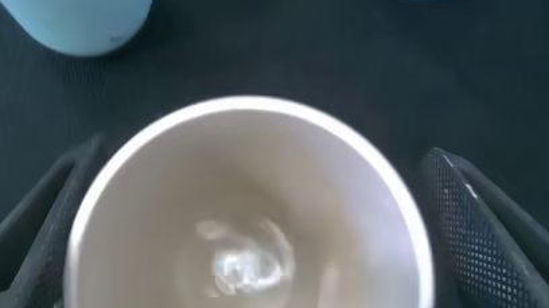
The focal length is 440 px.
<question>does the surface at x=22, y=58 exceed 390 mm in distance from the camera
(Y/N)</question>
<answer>N</answer>
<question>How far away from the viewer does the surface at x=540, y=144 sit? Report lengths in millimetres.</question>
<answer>That's 219 mm.</answer>
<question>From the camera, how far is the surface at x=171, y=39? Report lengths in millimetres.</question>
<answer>That's 215 mm.</answer>
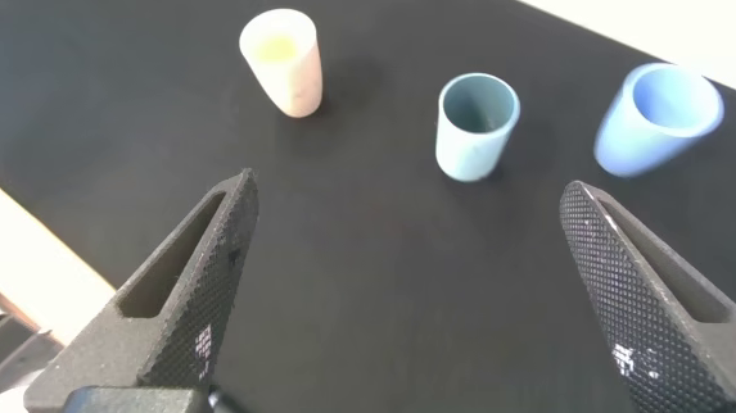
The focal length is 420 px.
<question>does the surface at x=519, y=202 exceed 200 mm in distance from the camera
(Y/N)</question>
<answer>Y</answer>
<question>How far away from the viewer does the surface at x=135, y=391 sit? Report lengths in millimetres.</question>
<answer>That's 65 mm.</answer>
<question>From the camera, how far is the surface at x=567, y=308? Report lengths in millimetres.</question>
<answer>That's 393 mm.</answer>
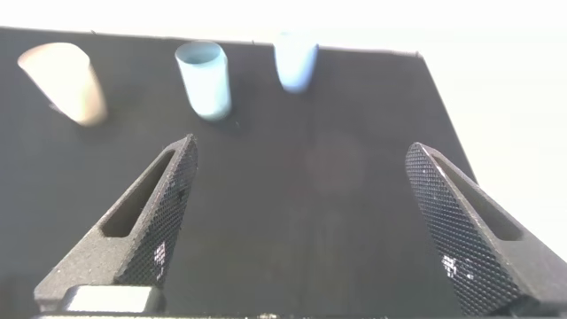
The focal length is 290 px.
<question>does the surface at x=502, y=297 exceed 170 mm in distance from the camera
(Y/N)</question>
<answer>N</answer>
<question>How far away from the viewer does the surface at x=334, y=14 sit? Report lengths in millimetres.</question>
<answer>That's 657 mm.</answer>
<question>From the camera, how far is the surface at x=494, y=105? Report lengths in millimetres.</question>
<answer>That's 569 mm.</answer>
